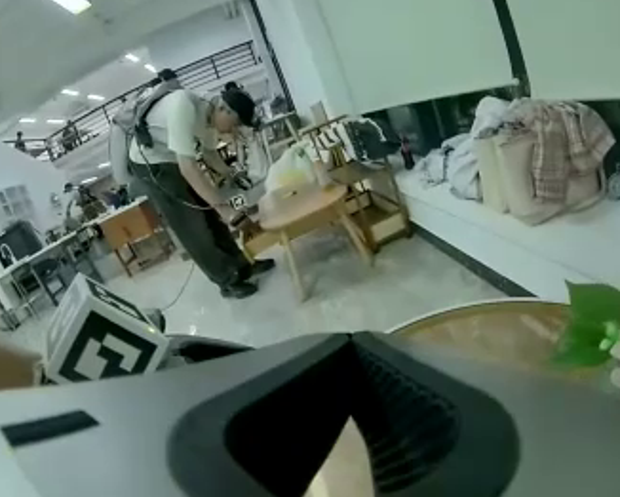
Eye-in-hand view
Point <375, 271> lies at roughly 1.59 m from the camera.
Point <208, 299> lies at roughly 2.19 m from the camera.
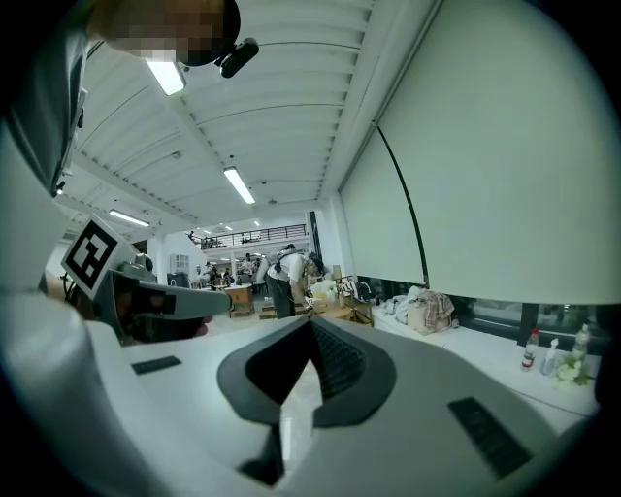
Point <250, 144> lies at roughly 1.83 m from the camera.
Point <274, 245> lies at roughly 4.60 m from the camera.
